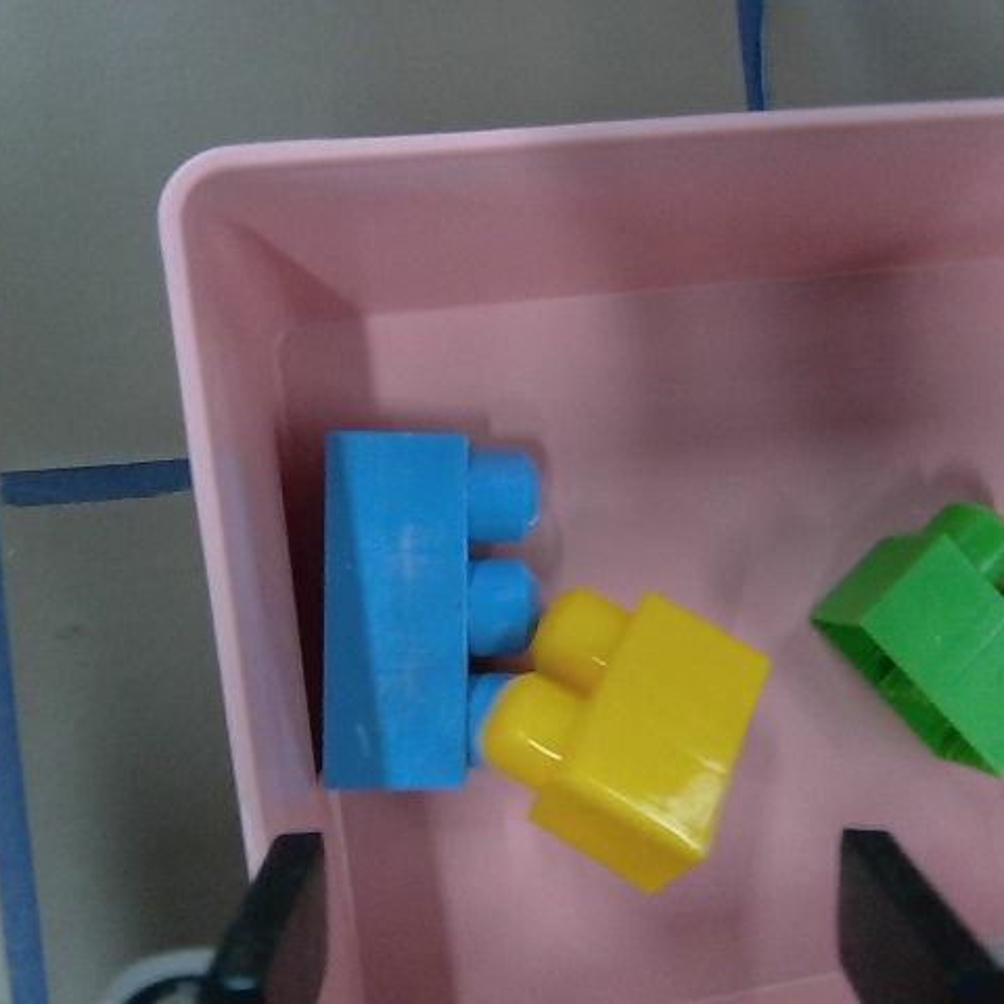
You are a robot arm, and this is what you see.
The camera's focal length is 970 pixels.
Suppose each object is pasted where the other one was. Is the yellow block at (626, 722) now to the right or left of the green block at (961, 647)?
right

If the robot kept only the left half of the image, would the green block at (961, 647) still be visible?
no

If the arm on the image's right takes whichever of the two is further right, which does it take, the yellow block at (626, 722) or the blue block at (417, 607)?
the yellow block

